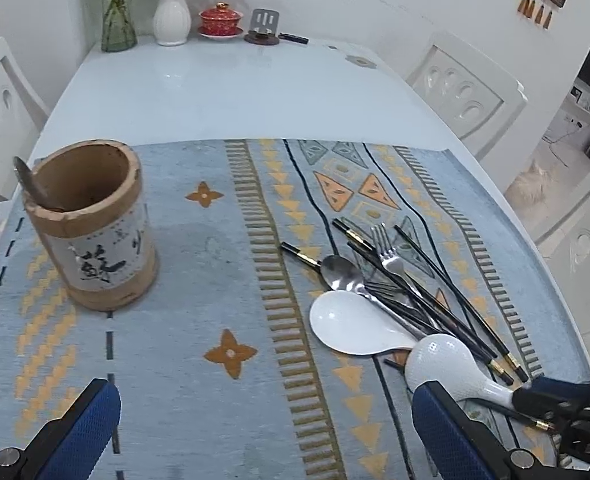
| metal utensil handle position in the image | x=31, y=183 |
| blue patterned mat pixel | x=210, y=414 |
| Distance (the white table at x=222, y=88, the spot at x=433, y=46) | 629 millimeters |
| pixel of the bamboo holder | x=93, y=231 |
